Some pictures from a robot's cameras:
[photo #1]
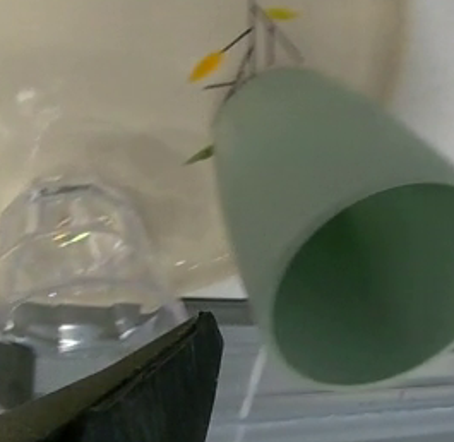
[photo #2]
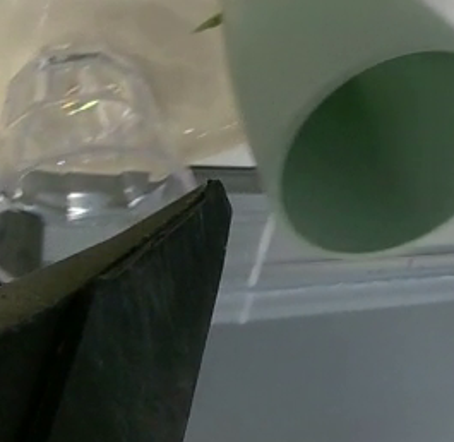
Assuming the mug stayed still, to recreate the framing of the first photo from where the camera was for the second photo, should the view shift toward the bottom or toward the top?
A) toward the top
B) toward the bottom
A)
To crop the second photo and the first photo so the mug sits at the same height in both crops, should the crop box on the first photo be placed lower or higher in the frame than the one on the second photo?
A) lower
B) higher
A)
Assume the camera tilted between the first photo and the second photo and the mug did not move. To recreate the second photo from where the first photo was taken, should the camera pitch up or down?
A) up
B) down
B)
